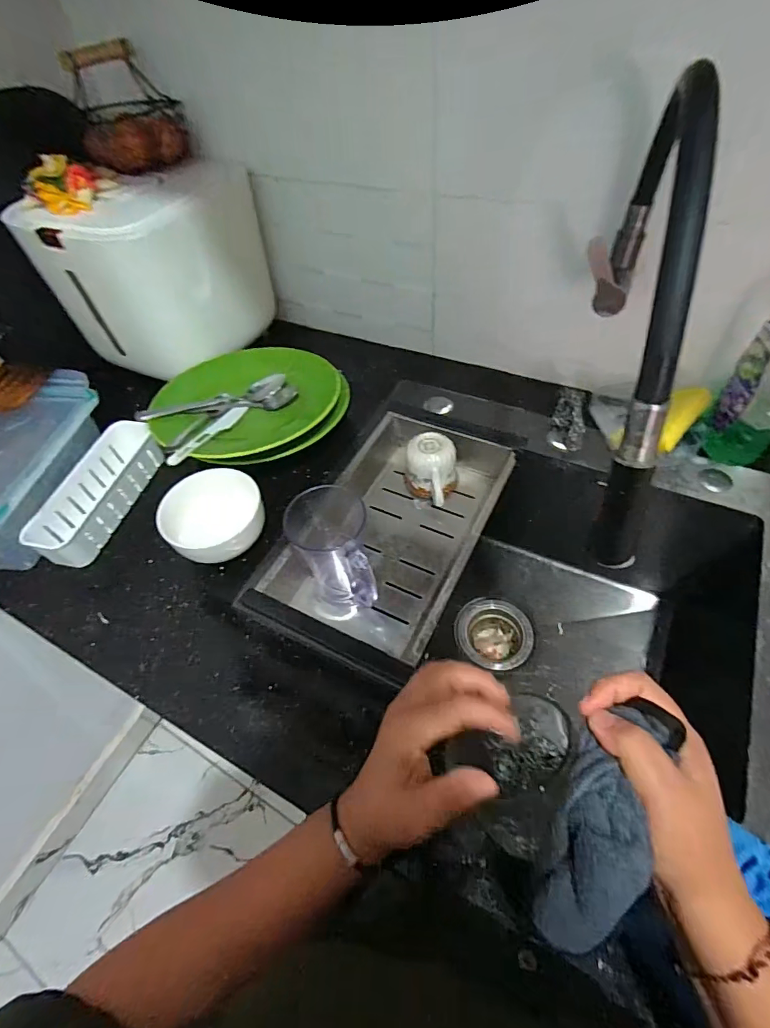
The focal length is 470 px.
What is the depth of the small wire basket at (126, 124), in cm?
60.0
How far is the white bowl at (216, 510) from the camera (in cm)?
56.4
